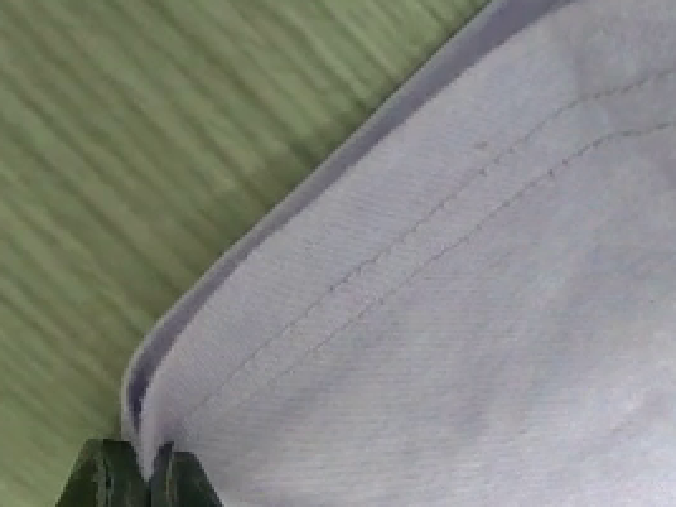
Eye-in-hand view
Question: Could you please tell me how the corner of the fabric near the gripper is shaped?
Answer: The corner of the fabric near the gripper is rounded, curving down to a pinched point.

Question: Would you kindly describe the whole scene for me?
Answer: A pale, greyish-lavender piece of fabric with two roughly parallel lines of stitching lies across a green, streaked surface. At the lower left, two dark gripper tips are at the edge of the cloth, where it bunches together.

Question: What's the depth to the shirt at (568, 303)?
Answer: Approximately 16.0 centimeters

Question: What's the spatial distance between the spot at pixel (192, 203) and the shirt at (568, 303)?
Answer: Approximately 6.0 centimeters

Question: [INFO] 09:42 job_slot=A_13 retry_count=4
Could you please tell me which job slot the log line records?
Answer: The log line records the job slot as A_13.

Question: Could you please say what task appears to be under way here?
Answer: The gripper appears to be grasping a piece of fabric by its hemmed edge, perhaps to move or fold it.

